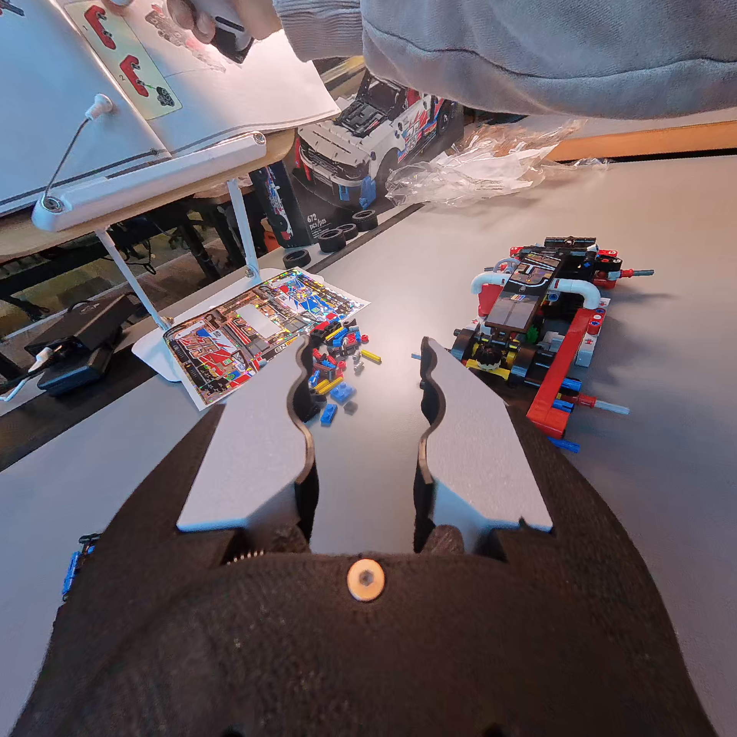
Roughly how far is the surface at 394,0 from the surface at 658,135 in the actual scene? Report lengths in centimetres. Answer in JSON.
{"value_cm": 49.6}
Estimate depth: the surface at 658,135. Report lengths in centimetres. Answer in JSON.
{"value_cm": 45.6}
The surface at 571,42 from the surface at 590,167, distance? Report lengths in centimetres. Answer in JSON.
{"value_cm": 49.5}
Distance of the surface at 571,42 from camera < 30 centimetres? Answer in JSON.
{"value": true}
How much deeper does the surface at 590,167 sit in the image than the surface at 394,0? Report lengths in centimetres. Answer in JSON.
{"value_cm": 30.8}
Who's closer to the camera, the surface at 316,575 or the surface at 641,271? Answer in JSON.
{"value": "surface at 316,575"}
Can you measure the surface at 671,534 to the surface at 316,575? Report lengths in centimetres. Answer in JSON.
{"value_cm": 17.4}
